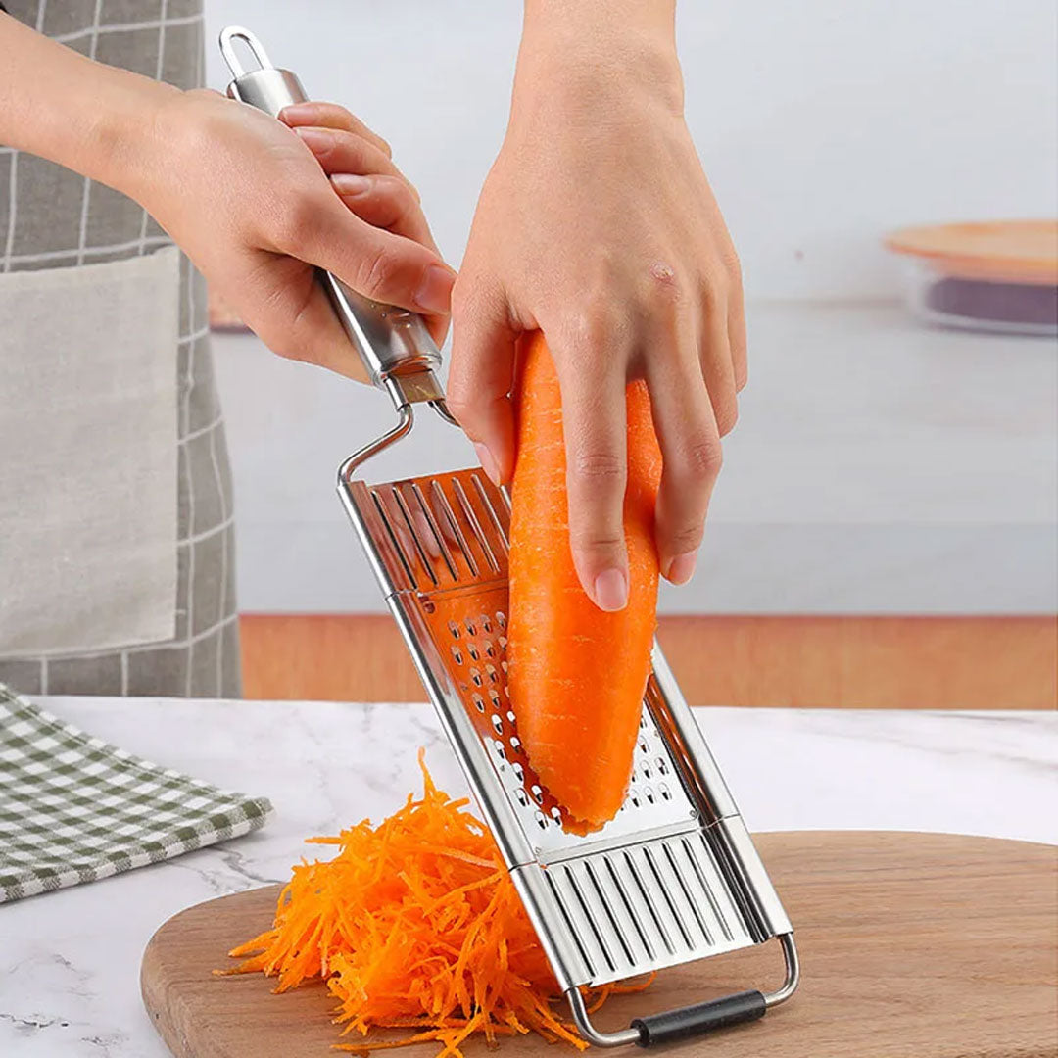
> Would you mind estimating how wide the black rubber grip is?
0.008m
> Does the stainless steel grater measure wider than 0.03m across?
[1] No
[2] Yes
[2]
> What is the longest dimension of the black rubber grip?
[1] 0.122m
[2] 0.038m
[3] 0.082m
[4] 0.056m
[2]
> Measure the black rubber grip near (698,1018) to the carrot near (558,612), straight line.
[1] 0.125m
[2] 0.586m
[3] 0.271m
[1]
> What's the actual width across the carrot near (558,612)?
[1] 0.043m
[2] 0.068m
[3] 0.107m
[1]
